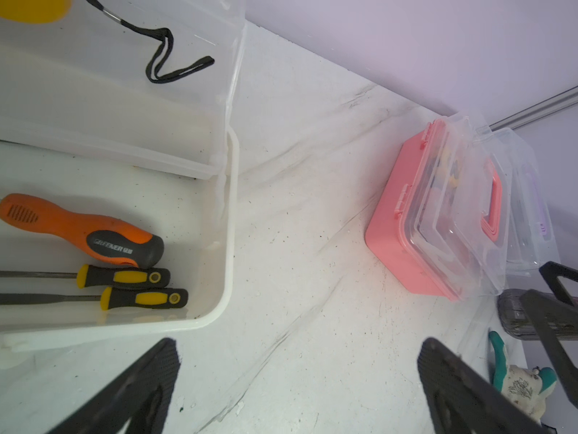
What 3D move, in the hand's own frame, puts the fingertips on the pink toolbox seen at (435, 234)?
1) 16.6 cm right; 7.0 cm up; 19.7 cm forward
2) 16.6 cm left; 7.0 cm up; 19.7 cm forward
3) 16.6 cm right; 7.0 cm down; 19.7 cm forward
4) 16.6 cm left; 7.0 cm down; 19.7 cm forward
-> 3) 16.6 cm right; 7.0 cm down; 19.7 cm forward
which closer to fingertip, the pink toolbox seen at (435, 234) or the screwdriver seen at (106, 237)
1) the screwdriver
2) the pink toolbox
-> 1) the screwdriver
